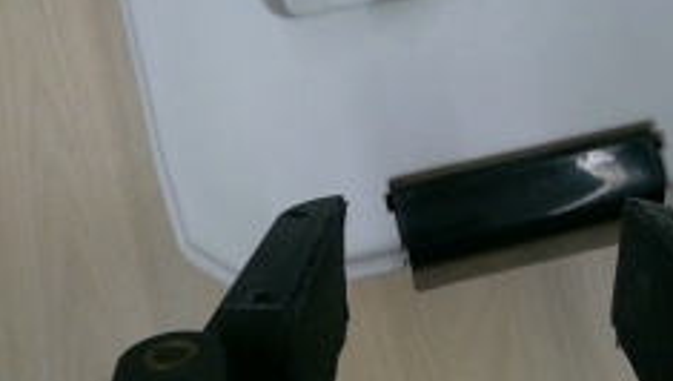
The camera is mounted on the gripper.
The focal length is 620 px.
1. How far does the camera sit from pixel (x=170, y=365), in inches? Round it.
The depth is 3 inches.
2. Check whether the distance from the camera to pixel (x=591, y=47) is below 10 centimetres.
no
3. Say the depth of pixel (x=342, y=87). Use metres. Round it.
It's roughly 0.15 metres from the lens.
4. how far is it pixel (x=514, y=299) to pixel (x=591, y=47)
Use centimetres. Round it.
Roughly 17 centimetres in a straight line.
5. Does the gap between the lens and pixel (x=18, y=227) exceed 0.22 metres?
yes
